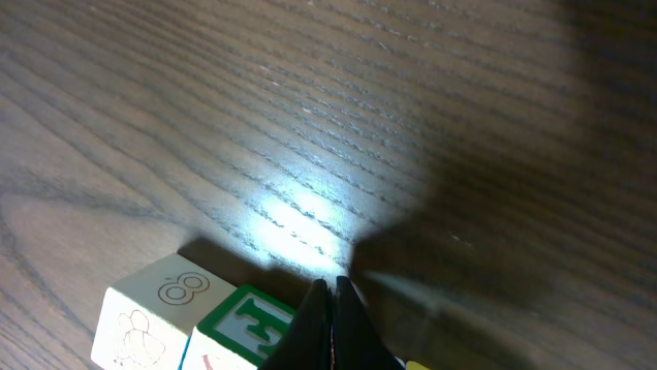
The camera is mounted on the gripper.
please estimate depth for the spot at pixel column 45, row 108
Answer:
13.3 cm.
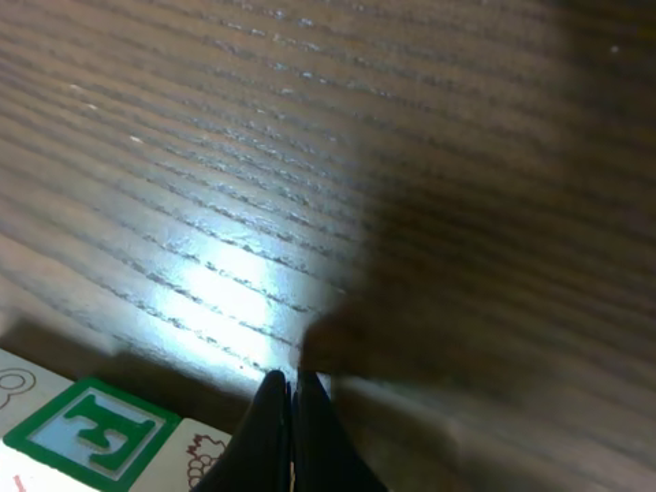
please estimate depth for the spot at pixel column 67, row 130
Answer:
10.1 cm.
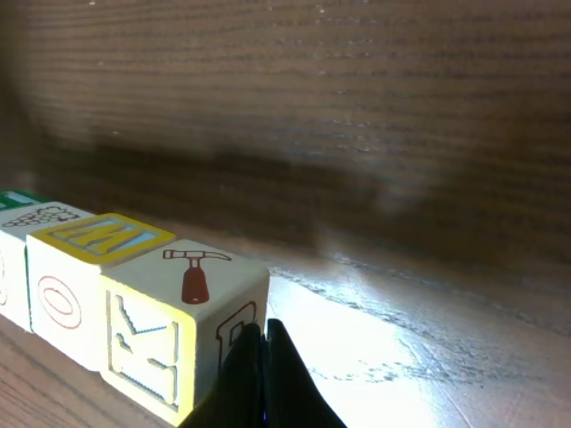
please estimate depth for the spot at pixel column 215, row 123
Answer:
14.4 cm.
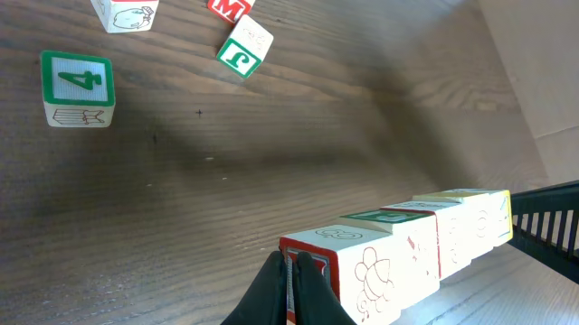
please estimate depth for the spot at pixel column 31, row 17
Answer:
16.9 cm.
